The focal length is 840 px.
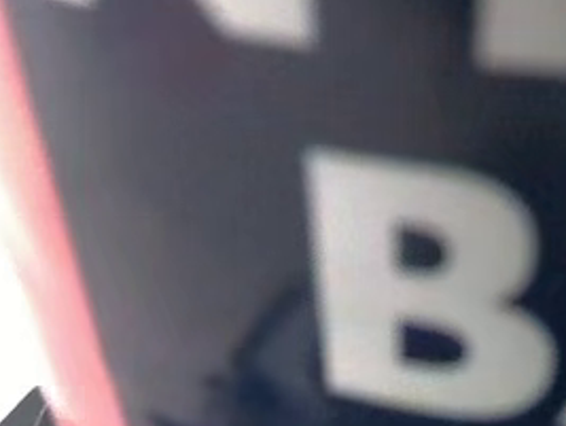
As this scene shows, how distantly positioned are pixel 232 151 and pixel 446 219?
1.1cm

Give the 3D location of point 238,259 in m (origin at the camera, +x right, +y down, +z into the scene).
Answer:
(-0.002, 0.002, 0.046)

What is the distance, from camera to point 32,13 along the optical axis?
0.142ft

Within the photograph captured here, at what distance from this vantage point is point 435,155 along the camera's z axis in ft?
0.128

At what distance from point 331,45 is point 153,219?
0.58 inches

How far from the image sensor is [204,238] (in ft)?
0.151

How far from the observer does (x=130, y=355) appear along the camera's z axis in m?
0.053

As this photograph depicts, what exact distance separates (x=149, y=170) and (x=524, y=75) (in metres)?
0.020

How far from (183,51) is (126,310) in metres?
0.018

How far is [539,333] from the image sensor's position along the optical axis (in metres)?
0.042

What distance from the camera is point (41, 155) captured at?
1.90 inches

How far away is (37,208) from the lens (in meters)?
0.051

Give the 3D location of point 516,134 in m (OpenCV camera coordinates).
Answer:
(0.011, -0.004, 0.037)

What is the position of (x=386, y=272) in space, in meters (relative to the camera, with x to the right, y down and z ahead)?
(0.005, 0.003, 0.043)

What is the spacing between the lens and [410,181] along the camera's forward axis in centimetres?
4.0

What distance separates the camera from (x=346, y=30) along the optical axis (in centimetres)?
3.8

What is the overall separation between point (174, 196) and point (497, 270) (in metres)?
0.017
